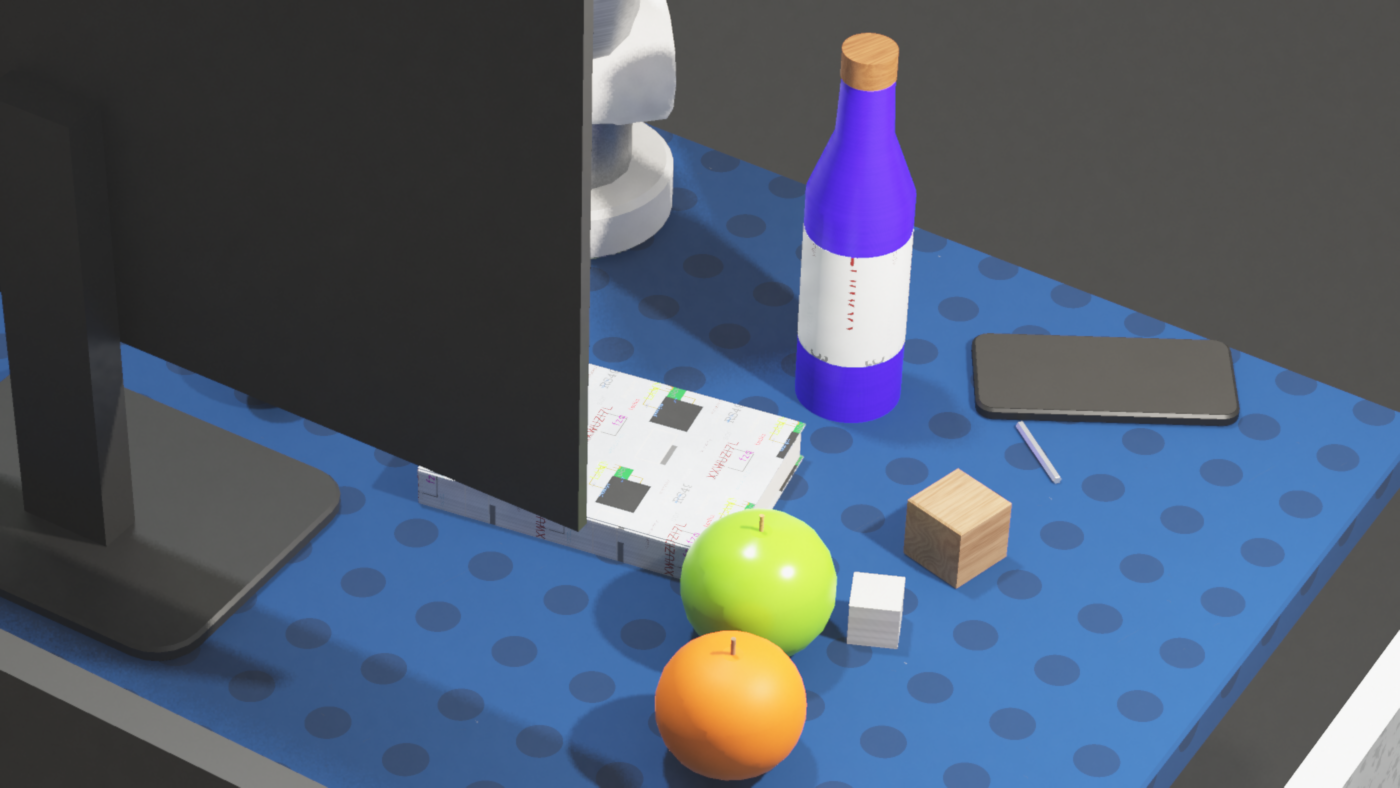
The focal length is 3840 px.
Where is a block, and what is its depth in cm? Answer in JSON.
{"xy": [957, 528], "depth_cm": 202.6}
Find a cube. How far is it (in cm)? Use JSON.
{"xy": [875, 610], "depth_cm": 199.5}
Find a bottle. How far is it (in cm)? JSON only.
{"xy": [857, 248], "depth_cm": 207.9}
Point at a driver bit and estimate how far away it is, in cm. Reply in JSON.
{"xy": [1038, 452], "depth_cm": 213.2}
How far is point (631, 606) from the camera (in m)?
2.029
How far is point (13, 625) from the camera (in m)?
2.004
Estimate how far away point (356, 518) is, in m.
2.079
